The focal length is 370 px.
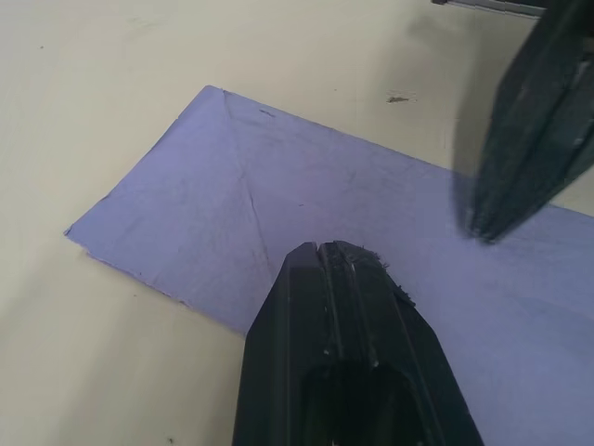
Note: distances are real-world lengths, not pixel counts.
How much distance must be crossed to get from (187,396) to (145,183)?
0.06m

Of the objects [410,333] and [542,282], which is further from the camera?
[542,282]

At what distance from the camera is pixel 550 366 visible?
0.08 metres

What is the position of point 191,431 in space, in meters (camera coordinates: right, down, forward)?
(-0.023, 0.046, 0.079)

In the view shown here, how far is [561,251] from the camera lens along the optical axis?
9.8 centimetres

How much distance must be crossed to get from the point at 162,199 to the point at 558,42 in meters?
0.11

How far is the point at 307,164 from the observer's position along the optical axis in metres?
0.12

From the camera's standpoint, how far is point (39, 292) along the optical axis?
0.10 meters

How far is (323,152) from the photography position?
11.8 centimetres

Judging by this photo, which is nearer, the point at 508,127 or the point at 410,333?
the point at 410,333

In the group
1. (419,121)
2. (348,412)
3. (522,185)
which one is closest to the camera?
(348,412)

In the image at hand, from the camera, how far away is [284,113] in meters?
0.13

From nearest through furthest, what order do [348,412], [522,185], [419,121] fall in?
1. [348,412]
2. [522,185]
3. [419,121]

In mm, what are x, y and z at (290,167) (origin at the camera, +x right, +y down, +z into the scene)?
(-2, -17, 114)

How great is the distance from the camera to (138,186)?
10.9 centimetres

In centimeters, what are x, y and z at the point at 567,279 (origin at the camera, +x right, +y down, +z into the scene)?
(7.1, 1.5, 9.4)

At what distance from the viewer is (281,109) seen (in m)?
0.13

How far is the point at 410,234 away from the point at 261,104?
0.224ft

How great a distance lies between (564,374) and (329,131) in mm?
92

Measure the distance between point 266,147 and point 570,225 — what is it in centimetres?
9.2

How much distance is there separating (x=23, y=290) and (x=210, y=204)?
0.180 feet

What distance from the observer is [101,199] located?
10.8cm
